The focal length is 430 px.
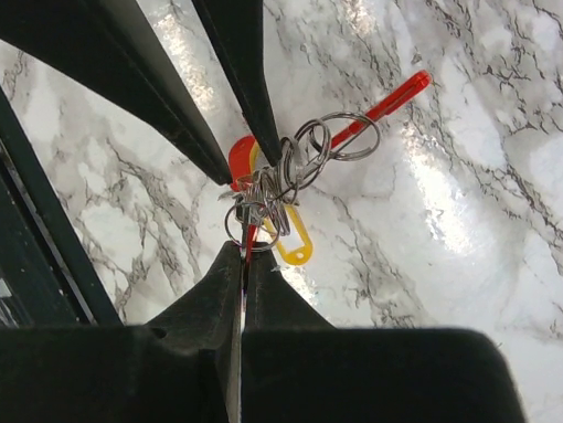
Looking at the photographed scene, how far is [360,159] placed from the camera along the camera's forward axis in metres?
0.282

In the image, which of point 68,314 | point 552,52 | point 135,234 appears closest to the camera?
point 552,52

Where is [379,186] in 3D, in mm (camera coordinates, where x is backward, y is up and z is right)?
(-287, 17, 64)

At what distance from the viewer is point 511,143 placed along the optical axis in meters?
0.269

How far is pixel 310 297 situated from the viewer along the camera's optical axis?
315 mm

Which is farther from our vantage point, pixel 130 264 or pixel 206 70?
pixel 130 264

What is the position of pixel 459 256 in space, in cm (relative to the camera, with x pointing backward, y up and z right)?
(-29.2, -3.0, 11.8)

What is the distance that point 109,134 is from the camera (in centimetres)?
30.6

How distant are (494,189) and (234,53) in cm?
23.1

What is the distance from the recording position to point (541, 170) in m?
0.270

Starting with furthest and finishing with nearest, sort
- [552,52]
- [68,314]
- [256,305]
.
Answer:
[68,314] → [552,52] → [256,305]

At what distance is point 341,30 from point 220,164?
17.6 centimetres

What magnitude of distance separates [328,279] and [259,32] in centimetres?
23.3

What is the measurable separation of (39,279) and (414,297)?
0.294m

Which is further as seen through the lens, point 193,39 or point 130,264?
point 130,264

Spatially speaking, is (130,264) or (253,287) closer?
(253,287)

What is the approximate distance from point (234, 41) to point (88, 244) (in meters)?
0.281

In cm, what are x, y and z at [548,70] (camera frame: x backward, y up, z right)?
(-25.5, 8.3, 15.7)

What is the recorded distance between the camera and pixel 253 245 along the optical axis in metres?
0.137

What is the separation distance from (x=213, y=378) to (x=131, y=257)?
11.51 inches

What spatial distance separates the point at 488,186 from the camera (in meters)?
0.277

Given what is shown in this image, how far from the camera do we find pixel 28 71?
0.995 ft

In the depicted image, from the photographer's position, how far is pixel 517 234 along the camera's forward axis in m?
0.282
